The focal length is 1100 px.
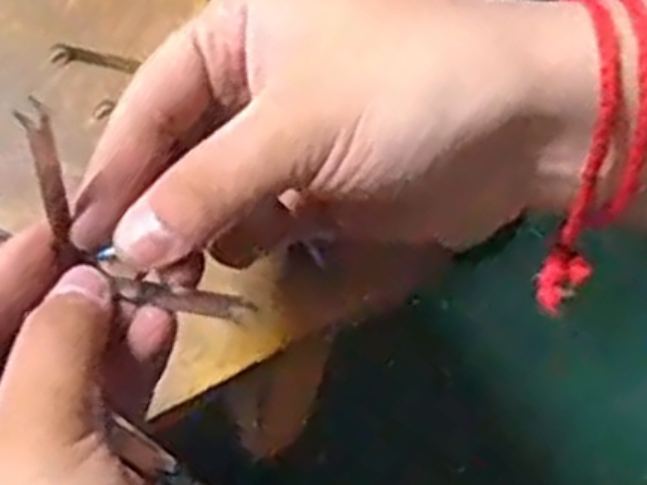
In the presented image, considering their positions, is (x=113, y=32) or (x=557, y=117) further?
(x=113, y=32)

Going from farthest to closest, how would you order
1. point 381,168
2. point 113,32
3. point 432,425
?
point 432,425 → point 113,32 → point 381,168

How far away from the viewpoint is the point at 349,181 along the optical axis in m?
0.28

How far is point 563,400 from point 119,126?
0.55 meters

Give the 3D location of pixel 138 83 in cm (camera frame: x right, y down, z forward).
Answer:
(-5.1, -4.4, 30.2)

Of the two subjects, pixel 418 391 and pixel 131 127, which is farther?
pixel 418 391

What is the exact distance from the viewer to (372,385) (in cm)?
76.0

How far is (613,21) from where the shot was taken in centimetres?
27.9

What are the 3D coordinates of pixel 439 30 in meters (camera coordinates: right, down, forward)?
(0.028, -0.053, 0.278)

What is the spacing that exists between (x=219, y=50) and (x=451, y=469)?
513 millimetres

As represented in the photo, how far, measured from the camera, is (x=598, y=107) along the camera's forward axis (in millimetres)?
280

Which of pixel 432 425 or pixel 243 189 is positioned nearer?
pixel 243 189

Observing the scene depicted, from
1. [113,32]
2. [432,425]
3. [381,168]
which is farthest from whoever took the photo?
[432,425]

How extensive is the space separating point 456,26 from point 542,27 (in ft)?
0.07

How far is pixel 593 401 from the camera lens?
30.88 inches

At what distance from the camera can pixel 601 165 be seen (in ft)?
0.95

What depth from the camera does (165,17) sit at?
419 mm

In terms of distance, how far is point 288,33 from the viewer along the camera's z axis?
28.4 centimetres

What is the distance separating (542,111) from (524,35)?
1.9cm

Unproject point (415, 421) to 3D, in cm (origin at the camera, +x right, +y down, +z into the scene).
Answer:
(6.1, 12.1, 75.9)

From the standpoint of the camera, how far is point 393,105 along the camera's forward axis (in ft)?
0.90

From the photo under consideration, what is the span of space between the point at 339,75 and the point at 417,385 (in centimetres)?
51.5
